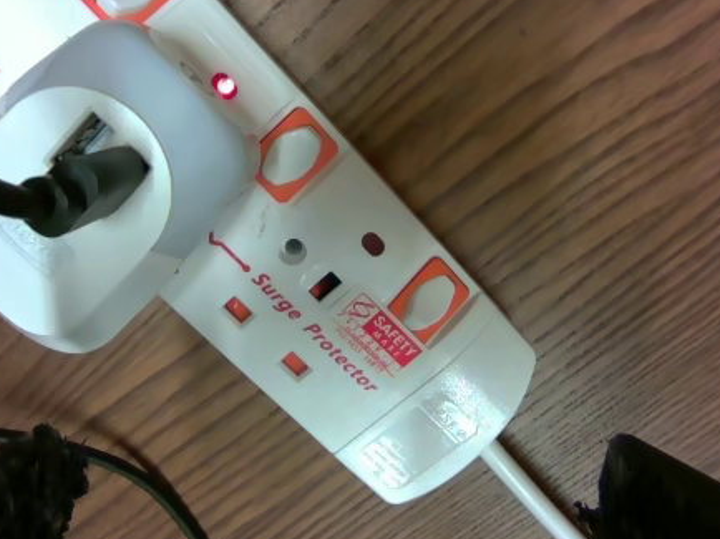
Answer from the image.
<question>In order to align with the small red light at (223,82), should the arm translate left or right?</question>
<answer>left</answer>
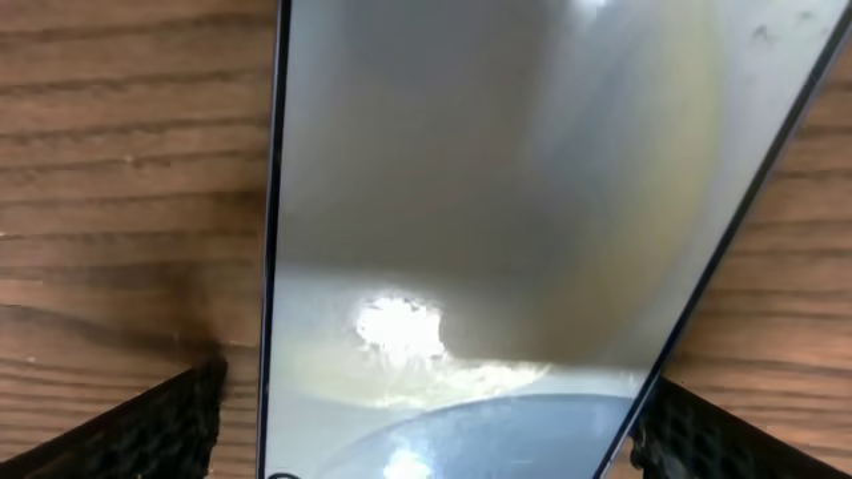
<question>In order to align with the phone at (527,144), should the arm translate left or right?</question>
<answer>right</answer>
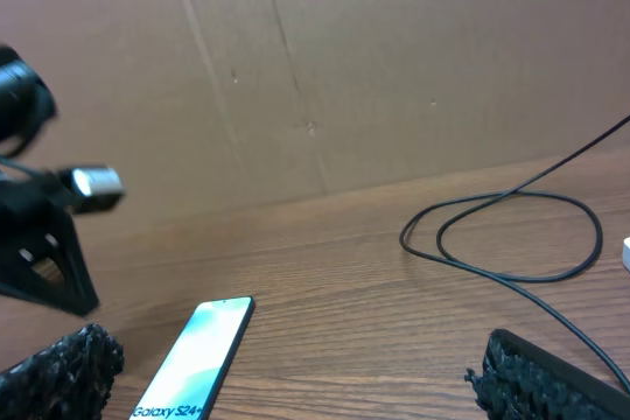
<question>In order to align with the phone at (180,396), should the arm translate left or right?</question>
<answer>left</answer>
